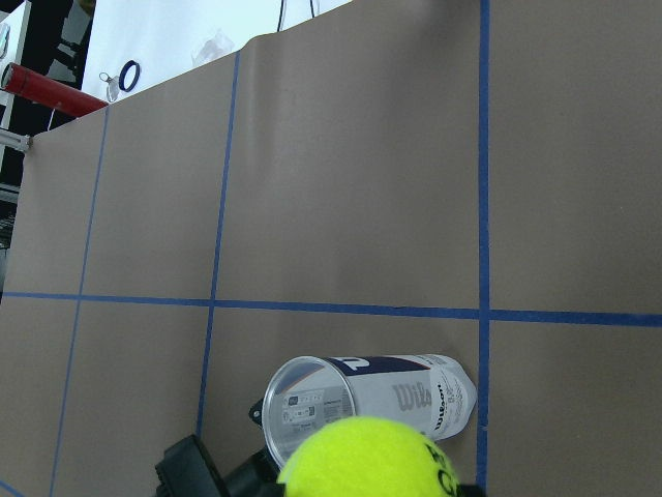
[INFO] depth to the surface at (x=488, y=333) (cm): 45
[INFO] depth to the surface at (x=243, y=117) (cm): 72
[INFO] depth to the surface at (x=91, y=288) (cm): 92
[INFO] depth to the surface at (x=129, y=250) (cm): 86
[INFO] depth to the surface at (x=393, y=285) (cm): 52
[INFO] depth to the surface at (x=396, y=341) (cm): 51
